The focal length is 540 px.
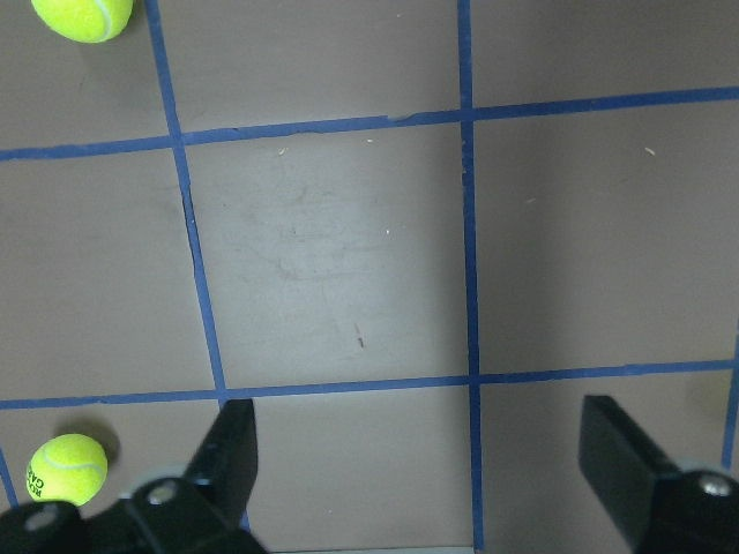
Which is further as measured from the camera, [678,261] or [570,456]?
[570,456]

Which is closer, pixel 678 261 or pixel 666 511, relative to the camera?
pixel 666 511

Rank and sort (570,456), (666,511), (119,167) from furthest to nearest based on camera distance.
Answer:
1. (570,456)
2. (119,167)
3. (666,511)

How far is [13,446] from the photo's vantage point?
543mm

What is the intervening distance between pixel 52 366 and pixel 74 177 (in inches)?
7.35

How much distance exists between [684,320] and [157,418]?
1.645 ft

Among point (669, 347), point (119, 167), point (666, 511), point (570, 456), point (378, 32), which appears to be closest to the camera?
point (666, 511)

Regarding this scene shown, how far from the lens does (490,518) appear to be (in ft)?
1.810

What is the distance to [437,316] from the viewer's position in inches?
19.20

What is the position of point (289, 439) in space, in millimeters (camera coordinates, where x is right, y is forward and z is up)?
(-88, 530, -161)

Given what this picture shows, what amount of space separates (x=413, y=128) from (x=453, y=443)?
300 millimetres

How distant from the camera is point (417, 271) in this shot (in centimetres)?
47.6

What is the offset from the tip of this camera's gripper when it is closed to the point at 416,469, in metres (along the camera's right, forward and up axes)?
(0.025, 0.377, -0.154)

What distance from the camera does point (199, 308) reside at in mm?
492

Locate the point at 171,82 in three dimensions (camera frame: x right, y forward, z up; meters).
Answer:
(-0.167, 0.435, 0.155)

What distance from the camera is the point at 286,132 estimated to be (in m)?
0.444

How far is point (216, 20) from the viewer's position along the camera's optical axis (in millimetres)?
420

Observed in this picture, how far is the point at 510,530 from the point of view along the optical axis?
0.555 meters

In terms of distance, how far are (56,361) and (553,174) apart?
0.486 metres

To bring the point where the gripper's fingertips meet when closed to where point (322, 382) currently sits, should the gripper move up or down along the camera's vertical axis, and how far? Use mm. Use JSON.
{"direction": "down", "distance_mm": 63}

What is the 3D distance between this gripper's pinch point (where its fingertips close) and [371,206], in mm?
317

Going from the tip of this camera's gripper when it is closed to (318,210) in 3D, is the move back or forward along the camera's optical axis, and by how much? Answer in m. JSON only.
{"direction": "forward", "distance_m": 0.303}

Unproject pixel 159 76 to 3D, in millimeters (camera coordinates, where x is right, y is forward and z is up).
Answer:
(-176, 434, 160)

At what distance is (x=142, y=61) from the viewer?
1.412ft

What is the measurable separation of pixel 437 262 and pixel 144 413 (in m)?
0.320

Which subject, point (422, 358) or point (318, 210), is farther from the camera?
point (422, 358)

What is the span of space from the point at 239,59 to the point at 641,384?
0.454m
